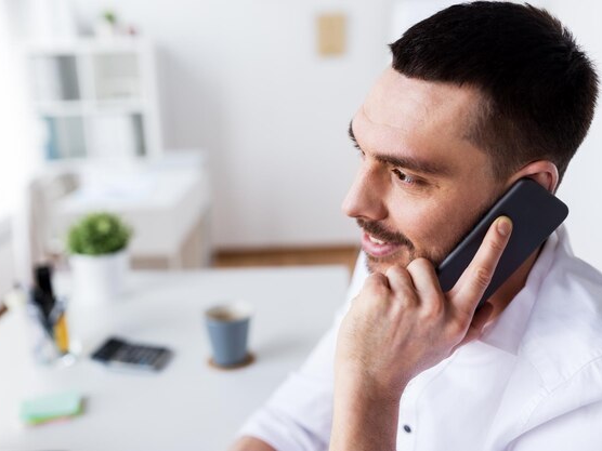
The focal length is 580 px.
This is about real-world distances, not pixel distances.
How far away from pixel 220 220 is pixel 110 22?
1.45 m

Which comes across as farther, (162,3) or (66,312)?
(162,3)

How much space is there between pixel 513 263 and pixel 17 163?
345cm

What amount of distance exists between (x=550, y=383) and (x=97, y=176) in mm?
3133

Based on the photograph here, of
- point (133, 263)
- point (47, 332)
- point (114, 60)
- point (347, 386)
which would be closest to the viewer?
point (347, 386)

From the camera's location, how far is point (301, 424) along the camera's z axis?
104 centimetres

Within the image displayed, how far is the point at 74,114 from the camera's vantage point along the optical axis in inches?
135

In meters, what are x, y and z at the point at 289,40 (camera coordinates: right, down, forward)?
(-0.07, -1.19, 3.74)

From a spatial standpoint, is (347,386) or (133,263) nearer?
(347,386)

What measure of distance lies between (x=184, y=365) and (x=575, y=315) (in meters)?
0.81

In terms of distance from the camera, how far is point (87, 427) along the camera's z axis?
3.48 ft

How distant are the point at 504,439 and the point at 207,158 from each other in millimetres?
3375

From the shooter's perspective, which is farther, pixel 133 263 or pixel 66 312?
pixel 133 263

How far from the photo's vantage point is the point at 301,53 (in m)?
3.76

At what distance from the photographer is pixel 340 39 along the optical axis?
12.2 ft

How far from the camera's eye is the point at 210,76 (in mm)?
3780

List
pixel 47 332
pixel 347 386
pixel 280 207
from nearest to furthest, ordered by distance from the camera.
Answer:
pixel 347 386 < pixel 47 332 < pixel 280 207

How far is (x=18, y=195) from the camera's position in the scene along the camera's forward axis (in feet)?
11.5

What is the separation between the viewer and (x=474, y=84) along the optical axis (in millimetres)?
785

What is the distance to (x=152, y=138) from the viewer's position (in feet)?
11.4

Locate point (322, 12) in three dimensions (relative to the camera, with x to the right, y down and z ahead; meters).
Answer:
(0.13, -1.35, 3.69)

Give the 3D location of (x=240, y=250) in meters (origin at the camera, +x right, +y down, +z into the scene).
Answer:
(-0.43, 0.18, 4.19)

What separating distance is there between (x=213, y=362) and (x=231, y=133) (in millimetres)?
2821
